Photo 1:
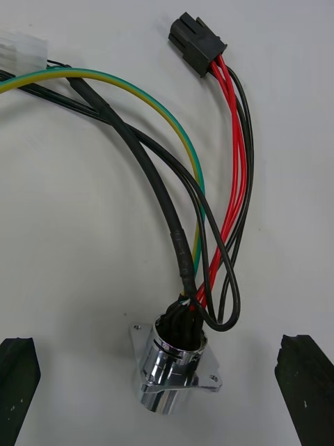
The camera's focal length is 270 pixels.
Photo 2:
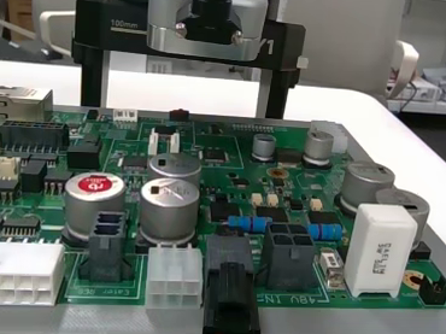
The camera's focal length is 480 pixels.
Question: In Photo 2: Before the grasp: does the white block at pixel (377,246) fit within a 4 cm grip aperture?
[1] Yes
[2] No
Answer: 1

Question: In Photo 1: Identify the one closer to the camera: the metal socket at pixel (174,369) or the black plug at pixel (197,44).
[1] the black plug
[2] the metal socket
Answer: 2

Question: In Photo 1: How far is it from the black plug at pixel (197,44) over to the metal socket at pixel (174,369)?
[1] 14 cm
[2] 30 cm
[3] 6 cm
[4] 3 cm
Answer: 1

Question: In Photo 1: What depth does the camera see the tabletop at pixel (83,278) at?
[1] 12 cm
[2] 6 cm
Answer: 1

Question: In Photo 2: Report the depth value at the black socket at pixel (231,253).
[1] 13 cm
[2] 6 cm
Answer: 1

